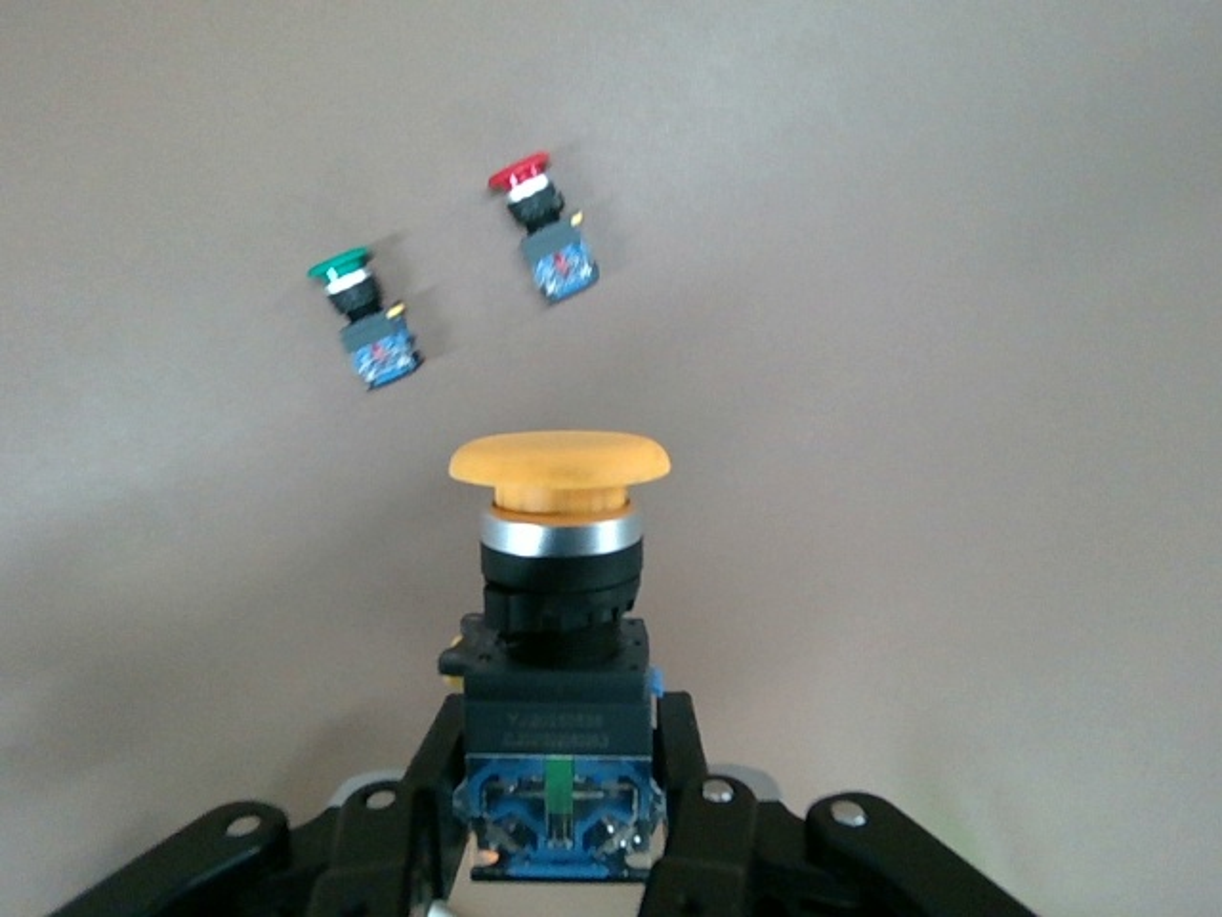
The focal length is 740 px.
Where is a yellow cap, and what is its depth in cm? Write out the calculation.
Location: (545, 472)
Edges: (449, 472), (667, 472)
Span in the image = 667 - 449 = 218 px
Physical span ≈ 3.9 cm
Distance from the camera = focal length · physical span / span in the image = 740 · 3.9 / 218 = 13.2 cm
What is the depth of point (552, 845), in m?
0.130
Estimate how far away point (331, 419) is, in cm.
47.7
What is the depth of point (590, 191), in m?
0.436
